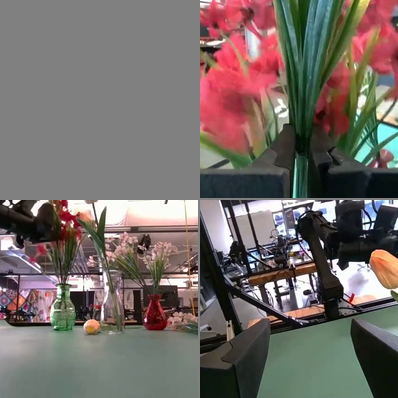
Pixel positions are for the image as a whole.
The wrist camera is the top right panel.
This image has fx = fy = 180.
**depth from camera for the stems seen at (301, 65)
Answer in cm. Answer in a sentence.**
The distance between the lens and the stems seen at (301, 65) is 9.2 centimetres.

**Measure the straight-line distance from the stems seen at (301, 65) to pixel (324, 36). Answer in cm. Answer in a sentence.**
The 3D distance between the stems seen at (301, 65) and pixel (324, 36) comes to 1.7 centimetres.

**In this image, which is closer: pixel (284, 10) or pixel (393, 146)? Answer in a sentence.**
In this photo, of pixel (284, 10) and pixel (393, 146), the one closer to the camera is pixel (284, 10).

**I'd like the distance from the camera to pixel (288, 13). Answer in cm. Answer in a sentence.**
From the viewpoint of this photo, pixel (288, 13) is 8.6 centimetres away.

**Checking: how far is pixel (266, 157) from my camera right now (cm)? Tell me briefly.**
Pixel (266, 157) sits 6.5 centimetres from the camera.

**If I'm looking through this camera, how far away is pixel (324, 36) (cm)? Answer in a sentence.**
The estimated depth of pixel (324, 36) from the camera is 8.6 centimetres.

**How far does pixel (301, 148) lie from the point of view of this shot (cm)? Tell me briefly.**
Pixel (301, 148) is at a depth of 9.1 centimetres.

**How long would a straight line from pixel (301, 148) to pixel (288, 13) be (cm)? Tell me briefly.**
Pixel (301, 148) and pixel (288, 13) sit about 6.7 centimetres from each other.

